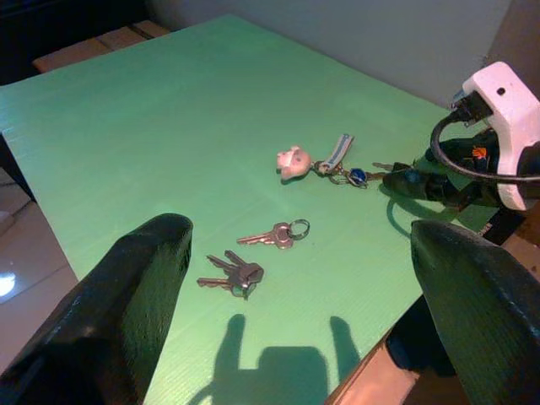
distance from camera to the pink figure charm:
0.360 m
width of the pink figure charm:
0.037 m
